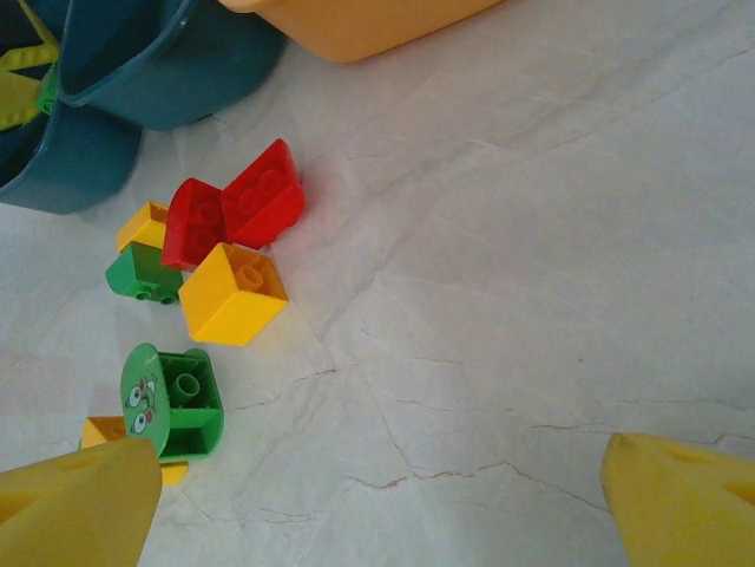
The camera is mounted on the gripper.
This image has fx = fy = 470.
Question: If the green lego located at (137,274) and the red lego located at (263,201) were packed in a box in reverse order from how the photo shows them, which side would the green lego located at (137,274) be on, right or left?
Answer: Right.

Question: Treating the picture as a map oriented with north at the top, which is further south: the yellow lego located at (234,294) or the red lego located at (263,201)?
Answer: The yellow lego.

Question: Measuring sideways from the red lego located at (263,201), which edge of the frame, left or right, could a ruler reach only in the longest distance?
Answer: Right.

